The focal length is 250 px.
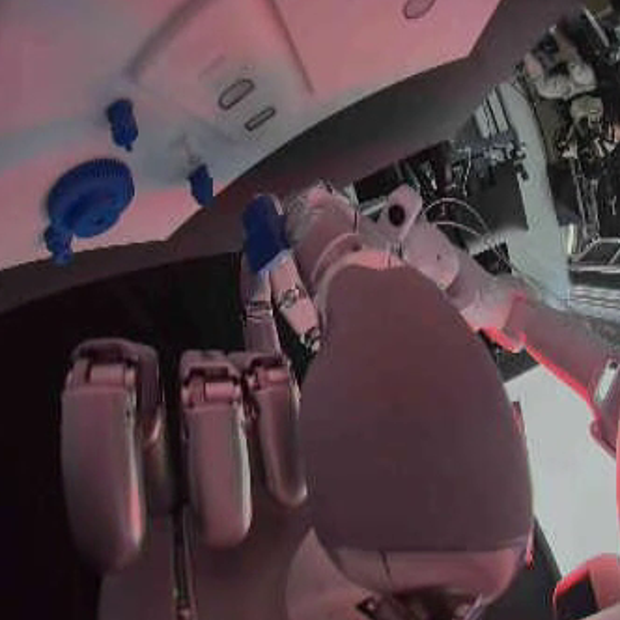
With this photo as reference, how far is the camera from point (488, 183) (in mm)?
1084

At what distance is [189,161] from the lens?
0.590 ft

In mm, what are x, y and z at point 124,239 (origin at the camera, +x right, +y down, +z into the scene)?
(-198, -62, 222)

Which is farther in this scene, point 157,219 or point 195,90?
point 157,219

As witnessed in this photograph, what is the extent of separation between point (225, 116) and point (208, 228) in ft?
0.790

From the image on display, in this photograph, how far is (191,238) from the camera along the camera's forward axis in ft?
1.172

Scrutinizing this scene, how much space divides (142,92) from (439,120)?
43.1 centimetres

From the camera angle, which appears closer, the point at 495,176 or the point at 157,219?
the point at 157,219

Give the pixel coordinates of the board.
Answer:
(19, 47)

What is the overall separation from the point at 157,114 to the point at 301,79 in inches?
3.85

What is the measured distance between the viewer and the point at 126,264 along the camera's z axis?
0.285 metres

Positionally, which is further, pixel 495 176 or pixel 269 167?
pixel 495 176

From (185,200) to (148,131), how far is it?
11.7 centimetres

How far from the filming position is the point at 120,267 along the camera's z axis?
28.4 cm

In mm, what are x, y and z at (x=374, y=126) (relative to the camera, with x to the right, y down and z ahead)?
(83, -194, 290)

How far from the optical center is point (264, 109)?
15.7 cm

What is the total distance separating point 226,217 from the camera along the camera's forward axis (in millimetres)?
363

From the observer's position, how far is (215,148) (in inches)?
7.29
